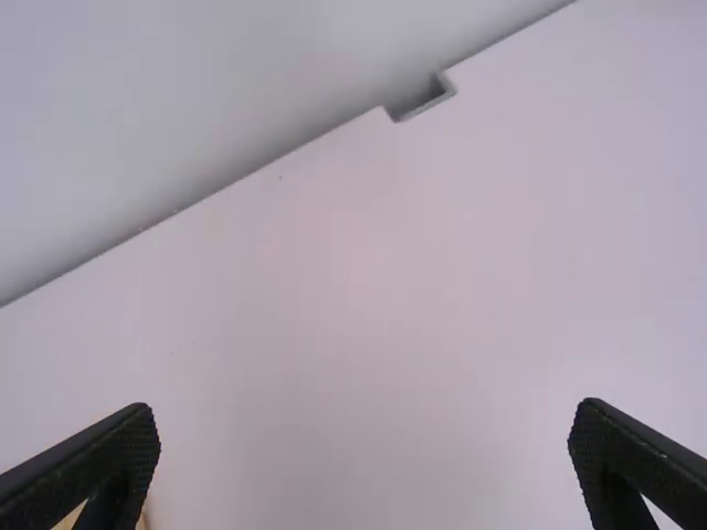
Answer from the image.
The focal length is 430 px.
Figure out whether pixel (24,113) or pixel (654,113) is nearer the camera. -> Pixel (24,113).
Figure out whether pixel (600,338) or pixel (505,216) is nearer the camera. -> Pixel (600,338).
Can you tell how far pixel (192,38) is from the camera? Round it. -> 0.31 meters.
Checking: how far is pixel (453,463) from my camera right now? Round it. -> 0.29 meters.
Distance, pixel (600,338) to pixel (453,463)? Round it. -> 0.13 meters.
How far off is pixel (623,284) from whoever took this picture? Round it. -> 0.31 meters.
